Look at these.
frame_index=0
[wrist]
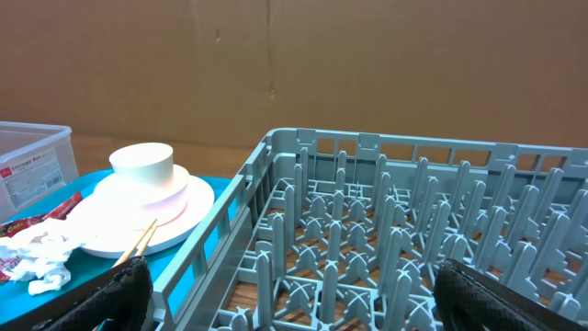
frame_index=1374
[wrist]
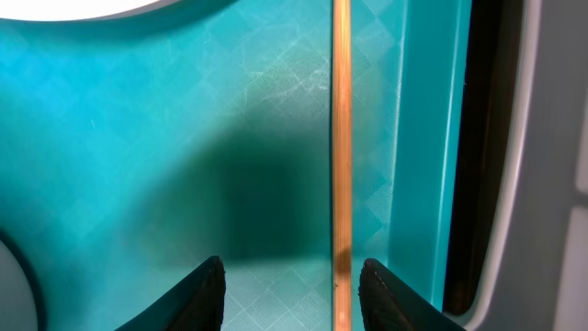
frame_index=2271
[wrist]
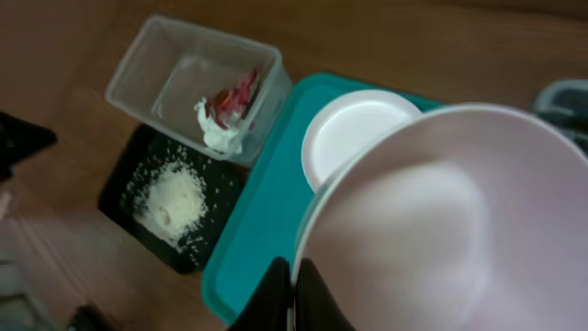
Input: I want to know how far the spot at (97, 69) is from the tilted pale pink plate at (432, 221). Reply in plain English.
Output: Straight-line distance, the spot at (97, 69) to the tilted pale pink plate at (432, 221): 87.4 centimetres.
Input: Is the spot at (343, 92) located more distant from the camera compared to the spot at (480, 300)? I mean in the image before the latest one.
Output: Yes.
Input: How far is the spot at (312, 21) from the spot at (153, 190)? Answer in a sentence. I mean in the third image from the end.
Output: The real-world distance between the spot at (312, 21) and the spot at (153, 190) is approximately 38.4 centimetres.
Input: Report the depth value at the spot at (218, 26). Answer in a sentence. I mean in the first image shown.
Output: The range from the camera to the spot at (218, 26) is 55.4 centimetres.
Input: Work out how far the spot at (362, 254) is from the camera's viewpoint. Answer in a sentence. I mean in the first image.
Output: From the lens, the spot at (362, 254) is about 32.1 centimetres away.
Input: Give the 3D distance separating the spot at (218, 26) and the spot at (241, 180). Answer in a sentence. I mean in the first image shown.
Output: Between the spot at (218, 26) and the spot at (241, 180), the distance is 37.0 centimetres.
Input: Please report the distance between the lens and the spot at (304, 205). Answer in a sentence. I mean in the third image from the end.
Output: The z-distance from the camera to the spot at (304, 205) is 43.0 centimetres.
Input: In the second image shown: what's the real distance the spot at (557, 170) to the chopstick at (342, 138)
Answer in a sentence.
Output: The 3D distance between the spot at (557, 170) and the chopstick at (342, 138) comes to 6.3 centimetres.
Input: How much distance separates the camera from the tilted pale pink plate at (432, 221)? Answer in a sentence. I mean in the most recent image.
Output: From where the picture was taken, the tilted pale pink plate at (432, 221) is about 14.6 centimetres away.
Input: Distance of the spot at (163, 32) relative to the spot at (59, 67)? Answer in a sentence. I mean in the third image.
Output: The distance from the spot at (59, 67) to the spot at (163, 32) is 36.8 centimetres.
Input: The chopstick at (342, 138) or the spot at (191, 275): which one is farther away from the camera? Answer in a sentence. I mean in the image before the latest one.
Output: Checking the chopstick at (342, 138) against the spot at (191, 275), the farther from the camera turns out to be the chopstick at (342, 138).
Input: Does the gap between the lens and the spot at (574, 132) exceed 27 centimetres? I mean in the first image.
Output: Yes.
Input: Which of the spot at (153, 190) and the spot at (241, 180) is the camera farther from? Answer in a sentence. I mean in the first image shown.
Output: As for the spot at (153, 190) and the spot at (241, 180), the farther away is the spot at (153, 190).
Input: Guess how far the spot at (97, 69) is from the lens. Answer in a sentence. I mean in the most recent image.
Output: From the lens, the spot at (97, 69) is about 75.6 centimetres away.
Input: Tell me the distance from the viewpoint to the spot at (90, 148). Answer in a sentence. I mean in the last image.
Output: From the lens, the spot at (90, 148) is about 68.0 centimetres away.
